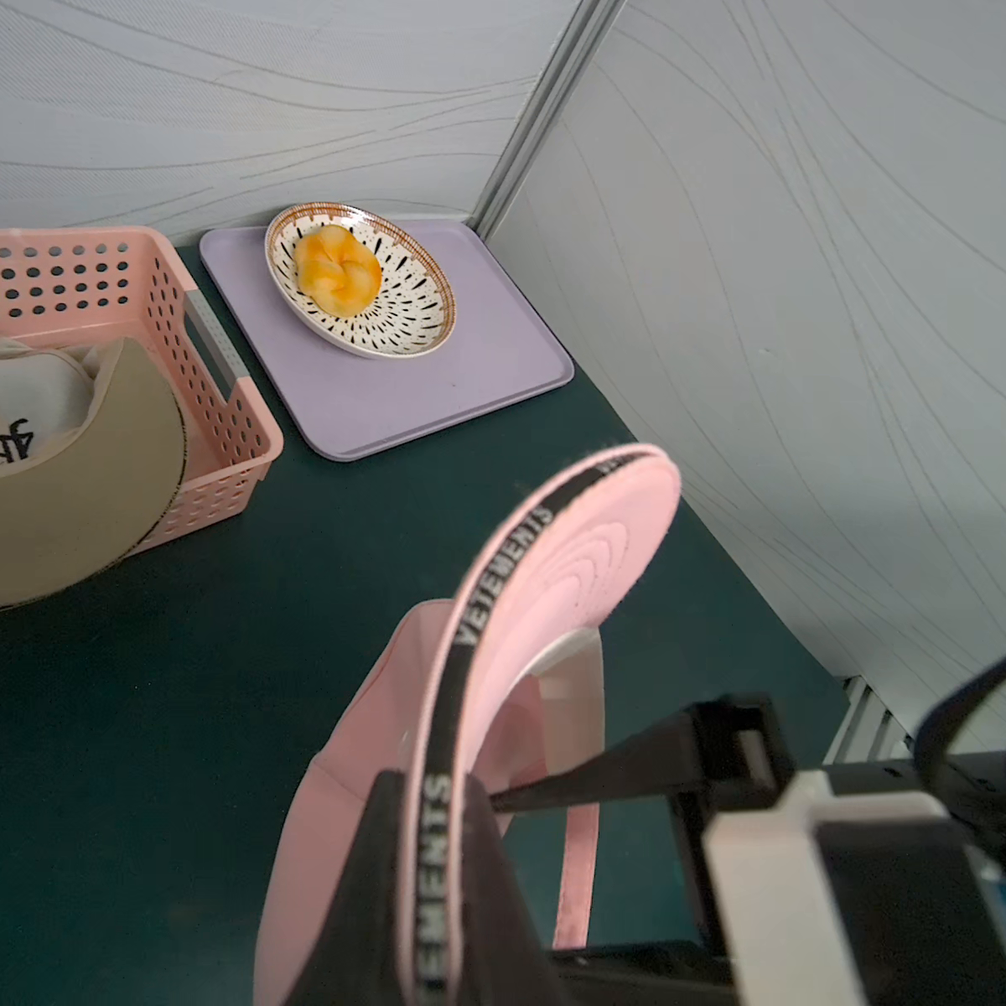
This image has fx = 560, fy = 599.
Q1. I need the width of the patterned plate.
A: 44.0 centimetres B: 20.3 centimetres
A1. B: 20.3 centimetres

